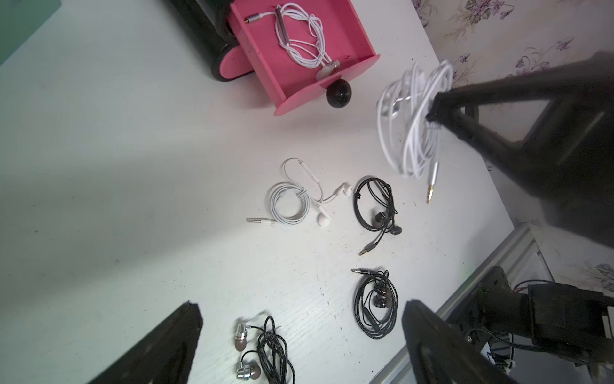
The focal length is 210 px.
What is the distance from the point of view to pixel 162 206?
22.4cm

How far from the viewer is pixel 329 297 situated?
0.916 feet

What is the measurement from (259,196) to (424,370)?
0.222 m

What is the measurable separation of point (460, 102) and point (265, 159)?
0.212m

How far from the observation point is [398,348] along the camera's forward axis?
1.005ft

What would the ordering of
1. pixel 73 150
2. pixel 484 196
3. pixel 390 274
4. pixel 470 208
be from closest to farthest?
pixel 73 150
pixel 390 274
pixel 470 208
pixel 484 196

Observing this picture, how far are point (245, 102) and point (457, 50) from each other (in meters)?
0.651

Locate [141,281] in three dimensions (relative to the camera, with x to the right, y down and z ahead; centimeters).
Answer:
(-15.2, 8.1, 20.2)

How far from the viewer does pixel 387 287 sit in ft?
1.025

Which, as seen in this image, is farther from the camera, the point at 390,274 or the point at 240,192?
the point at 390,274

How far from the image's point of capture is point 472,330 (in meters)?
0.366

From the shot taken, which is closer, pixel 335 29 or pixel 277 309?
pixel 277 309

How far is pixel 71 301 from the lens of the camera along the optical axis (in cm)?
17.9

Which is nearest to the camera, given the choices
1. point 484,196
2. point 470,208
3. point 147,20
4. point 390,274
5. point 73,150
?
point 73,150

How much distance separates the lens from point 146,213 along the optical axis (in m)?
0.216

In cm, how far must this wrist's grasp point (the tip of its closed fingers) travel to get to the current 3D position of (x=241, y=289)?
16.6

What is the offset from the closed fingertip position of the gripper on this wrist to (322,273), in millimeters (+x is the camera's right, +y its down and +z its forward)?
(26, 53, 188)

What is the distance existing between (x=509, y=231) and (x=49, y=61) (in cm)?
84.3

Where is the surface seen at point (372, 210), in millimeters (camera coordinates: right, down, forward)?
(112, 32, 347)

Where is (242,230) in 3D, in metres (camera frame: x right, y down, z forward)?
(-0.071, 0.045, 0.252)

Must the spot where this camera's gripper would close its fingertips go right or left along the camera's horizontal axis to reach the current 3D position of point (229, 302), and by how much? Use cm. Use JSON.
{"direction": "left", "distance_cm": 7.9}

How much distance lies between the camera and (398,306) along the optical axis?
324mm

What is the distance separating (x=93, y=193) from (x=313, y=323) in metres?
0.264

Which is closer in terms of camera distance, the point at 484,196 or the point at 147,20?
the point at 147,20

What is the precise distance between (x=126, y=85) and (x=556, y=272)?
3.121 feet

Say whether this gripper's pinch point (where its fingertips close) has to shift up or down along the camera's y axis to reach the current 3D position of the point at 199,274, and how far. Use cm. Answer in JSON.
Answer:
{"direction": "down", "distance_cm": 3.2}

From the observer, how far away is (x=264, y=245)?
10.21 inches
